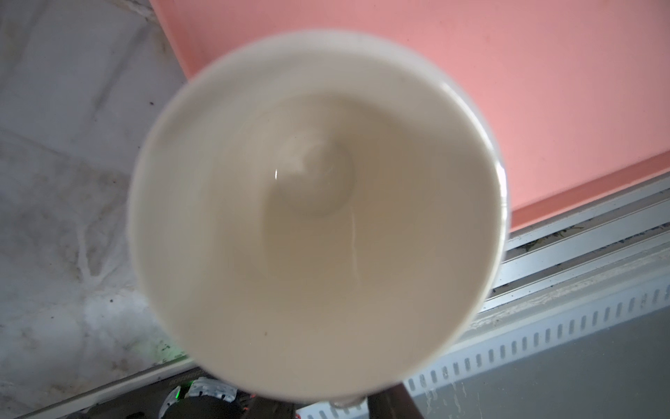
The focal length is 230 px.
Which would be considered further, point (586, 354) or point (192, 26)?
point (586, 354)

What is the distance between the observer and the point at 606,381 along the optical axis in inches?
9.84

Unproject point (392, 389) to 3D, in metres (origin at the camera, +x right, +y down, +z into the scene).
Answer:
(0.018, 0.045, 0.067)

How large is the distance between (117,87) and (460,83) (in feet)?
0.628

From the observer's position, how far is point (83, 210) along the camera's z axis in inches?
5.73

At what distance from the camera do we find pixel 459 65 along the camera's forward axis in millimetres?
135

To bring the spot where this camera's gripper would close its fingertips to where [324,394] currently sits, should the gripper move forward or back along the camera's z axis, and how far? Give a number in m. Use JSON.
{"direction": "back", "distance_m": 0.024}

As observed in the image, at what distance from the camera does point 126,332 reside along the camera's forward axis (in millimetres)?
179

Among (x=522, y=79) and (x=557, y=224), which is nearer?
(x=522, y=79)

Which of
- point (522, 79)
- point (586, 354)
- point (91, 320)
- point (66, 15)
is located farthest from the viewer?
point (586, 354)

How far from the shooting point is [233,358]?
66mm

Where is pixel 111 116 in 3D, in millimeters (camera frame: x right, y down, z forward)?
(-121, -55, 130)

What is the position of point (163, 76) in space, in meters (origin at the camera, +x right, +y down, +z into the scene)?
(-0.090, -0.072, 0.126)

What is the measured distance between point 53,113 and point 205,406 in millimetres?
204

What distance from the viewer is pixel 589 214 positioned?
183 mm

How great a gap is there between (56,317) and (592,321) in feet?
1.458

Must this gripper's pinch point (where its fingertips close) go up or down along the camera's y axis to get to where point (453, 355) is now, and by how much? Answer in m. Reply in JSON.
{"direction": "down", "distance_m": 0.064}

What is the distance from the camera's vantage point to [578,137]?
0.156 meters

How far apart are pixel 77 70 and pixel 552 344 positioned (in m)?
0.401

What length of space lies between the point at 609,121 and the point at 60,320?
0.401 metres

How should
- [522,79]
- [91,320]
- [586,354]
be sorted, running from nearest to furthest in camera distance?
1. [522,79]
2. [91,320]
3. [586,354]

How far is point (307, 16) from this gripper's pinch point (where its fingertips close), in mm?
152

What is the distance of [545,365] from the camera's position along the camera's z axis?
0.232 m

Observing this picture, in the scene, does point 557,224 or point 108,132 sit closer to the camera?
point 108,132

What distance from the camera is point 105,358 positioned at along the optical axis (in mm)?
185

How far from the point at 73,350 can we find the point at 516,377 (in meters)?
0.391

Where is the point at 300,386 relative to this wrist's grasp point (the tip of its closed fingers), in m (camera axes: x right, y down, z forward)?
(-0.008, -0.005, -0.024)
